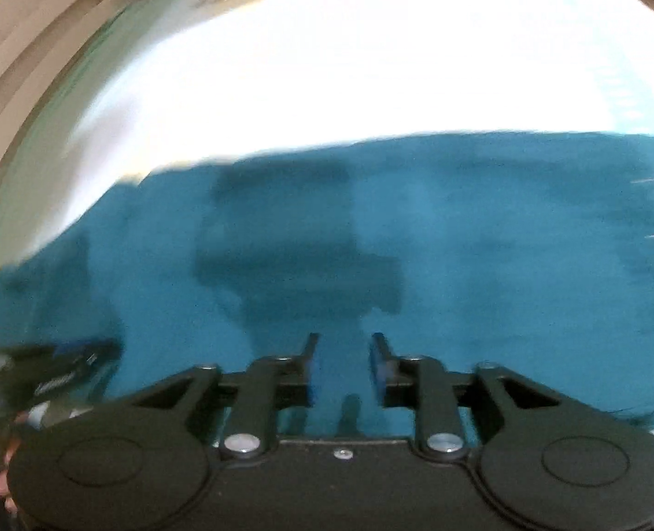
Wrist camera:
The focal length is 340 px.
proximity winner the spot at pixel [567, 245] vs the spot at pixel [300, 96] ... The spot at pixel [567, 245]
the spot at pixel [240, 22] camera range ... 449 mm
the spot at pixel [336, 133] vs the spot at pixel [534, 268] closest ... The spot at pixel [534, 268]
